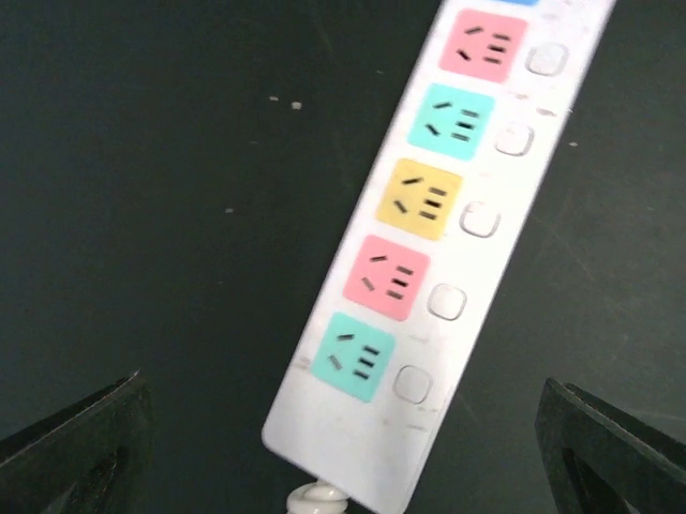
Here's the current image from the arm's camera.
Input: Tell me the x, y, z offset in millimetres from the gripper's fingertips to the white square button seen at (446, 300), along camera axes x right, y down, z forward.
Output: (47, -14, 101)
Input: What are the components, in millimetres, of the vector that starts at the fingertips and ends at the socket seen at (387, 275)? Use camera axes x right, y down, z forward.
Output: (20, -25, 111)
